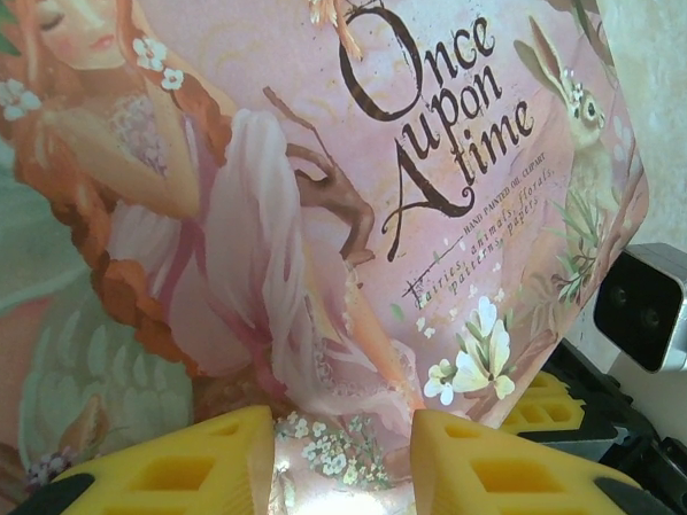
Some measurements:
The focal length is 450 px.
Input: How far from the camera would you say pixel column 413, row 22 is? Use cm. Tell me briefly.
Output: Pixel column 413, row 22 sits about 11.4 centimeters away.
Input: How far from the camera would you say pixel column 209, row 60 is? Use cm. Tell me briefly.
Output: Pixel column 209, row 60 sits about 8.5 centimeters away.
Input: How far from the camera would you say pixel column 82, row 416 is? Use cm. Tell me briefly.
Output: Pixel column 82, row 416 sits about 7.2 centimeters away.
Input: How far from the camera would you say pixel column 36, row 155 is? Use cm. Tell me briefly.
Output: Pixel column 36, row 155 sits about 6.9 centimeters away.
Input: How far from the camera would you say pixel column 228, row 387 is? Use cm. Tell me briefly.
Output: Pixel column 228, row 387 sits about 8.8 centimeters away.
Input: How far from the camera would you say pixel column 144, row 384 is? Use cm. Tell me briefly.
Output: Pixel column 144, row 384 sits about 7.8 centimeters away.
